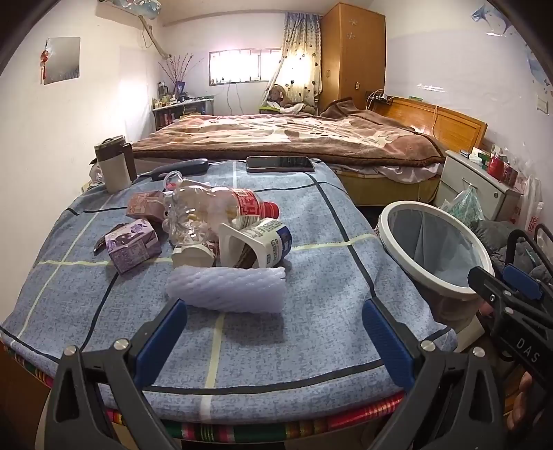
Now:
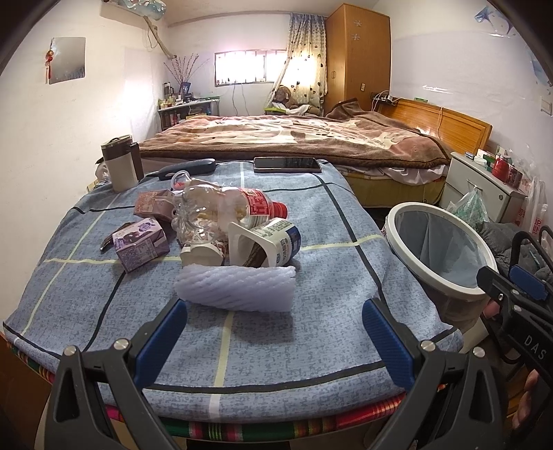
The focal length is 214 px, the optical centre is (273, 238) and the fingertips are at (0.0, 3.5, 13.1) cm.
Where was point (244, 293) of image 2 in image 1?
[234, 295]
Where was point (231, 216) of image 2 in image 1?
[221, 216]
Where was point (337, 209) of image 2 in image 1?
[329, 209]
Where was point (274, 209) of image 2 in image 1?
[265, 210]
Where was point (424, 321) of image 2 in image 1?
[418, 321]
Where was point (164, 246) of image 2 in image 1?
[156, 247]
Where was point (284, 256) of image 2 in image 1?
[275, 257]
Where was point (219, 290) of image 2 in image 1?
[210, 291]
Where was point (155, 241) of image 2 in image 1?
[146, 243]
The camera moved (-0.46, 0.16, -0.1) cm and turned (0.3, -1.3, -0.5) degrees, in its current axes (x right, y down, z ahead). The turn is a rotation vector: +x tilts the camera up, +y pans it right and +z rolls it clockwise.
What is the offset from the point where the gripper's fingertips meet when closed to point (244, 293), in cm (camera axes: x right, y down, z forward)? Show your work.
Same point in image 1: (234, 295)
Lens distortion: small
Corrected for the turn = (234, 295) rotated by (-0.3, 1.3, 0.5) degrees = (238, 296)
Shift in x = 238 - 244 = -6 px, too small to triangulate
Depth ≈ 16.9 cm
Right of the camera ≈ -2.4 cm
Down from the camera ≈ 4.5 cm
Offset = (right, down, depth) - fingertips = (-2.4, 4.5, 16.9) - (0.0, 3.5, 13.1) = (-2.4, 1.0, 3.8) cm
Between the fingers? no
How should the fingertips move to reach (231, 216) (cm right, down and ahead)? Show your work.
Same point in image 1: (221, 216)
Lens distortion: small
Corrected for the turn = (221, 216) rotated by (-0.3, 1.3, 0.5) degrees = (226, 217)
Shift in x = 226 - 231 = -5 px, too small to triangulate
Depth ≈ 21.9 cm
Right of the camera ≈ -4.5 cm
Down from the camera ≈ -2.4 cm
Offset = (right, down, depth) - fingertips = (-4.5, -2.4, 21.9) - (0.0, 3.5, 13.1) = (-4.5, -5.9, 8.8) cm
Between the fingers? no
